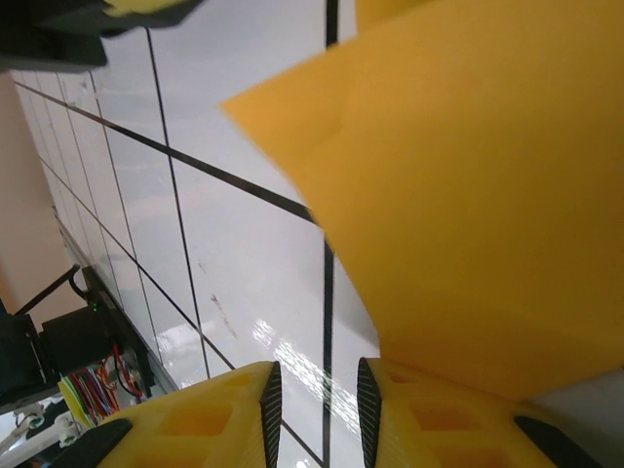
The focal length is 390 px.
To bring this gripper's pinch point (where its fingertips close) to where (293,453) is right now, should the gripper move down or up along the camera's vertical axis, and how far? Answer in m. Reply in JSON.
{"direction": "down", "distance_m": 0.056}

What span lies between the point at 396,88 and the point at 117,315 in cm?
40.8

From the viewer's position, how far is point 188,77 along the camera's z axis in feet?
0.426

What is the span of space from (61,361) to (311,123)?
411 millimetres

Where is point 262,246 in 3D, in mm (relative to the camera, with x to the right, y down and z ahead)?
(-16, 3, 127)

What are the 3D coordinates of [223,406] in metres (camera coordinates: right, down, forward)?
(-0.016, 0.030, 0.069)

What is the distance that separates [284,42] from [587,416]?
9.5 cm

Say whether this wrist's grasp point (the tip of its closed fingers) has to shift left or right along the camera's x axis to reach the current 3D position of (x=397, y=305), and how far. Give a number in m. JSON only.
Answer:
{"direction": "right", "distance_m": 0.017}

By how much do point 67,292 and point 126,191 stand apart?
1.879ft

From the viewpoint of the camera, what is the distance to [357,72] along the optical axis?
76 mm

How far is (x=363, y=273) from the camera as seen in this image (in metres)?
0.093

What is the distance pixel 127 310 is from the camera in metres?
0.373

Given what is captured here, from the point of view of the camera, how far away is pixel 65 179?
42.1cm

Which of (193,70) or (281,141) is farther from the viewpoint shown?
(193,70)

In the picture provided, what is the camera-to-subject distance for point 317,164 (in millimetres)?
93

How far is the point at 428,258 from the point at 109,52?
186 mm

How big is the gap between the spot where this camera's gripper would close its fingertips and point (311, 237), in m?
0.037

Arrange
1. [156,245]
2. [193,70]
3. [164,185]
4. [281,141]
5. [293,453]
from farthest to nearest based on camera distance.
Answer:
1. [156,245]
2. [164,185]
3. [293,453]
4. [193,70]
5. [281,141]

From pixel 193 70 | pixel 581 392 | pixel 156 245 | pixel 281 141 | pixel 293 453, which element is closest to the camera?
pixel 581 392

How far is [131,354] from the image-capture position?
1.224 feet

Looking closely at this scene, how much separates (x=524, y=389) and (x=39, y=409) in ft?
4.863

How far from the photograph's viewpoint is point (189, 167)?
0.499ft

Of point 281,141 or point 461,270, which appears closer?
point 461,270

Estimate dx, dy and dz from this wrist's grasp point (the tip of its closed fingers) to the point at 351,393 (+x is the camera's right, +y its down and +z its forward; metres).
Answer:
(0.010, 0.011, 0.020)

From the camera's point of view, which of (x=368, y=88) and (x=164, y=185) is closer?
(x=368, y=88)

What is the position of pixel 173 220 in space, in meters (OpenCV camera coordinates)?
(-0.068, -0.008, 0.187)

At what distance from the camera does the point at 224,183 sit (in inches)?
5.27
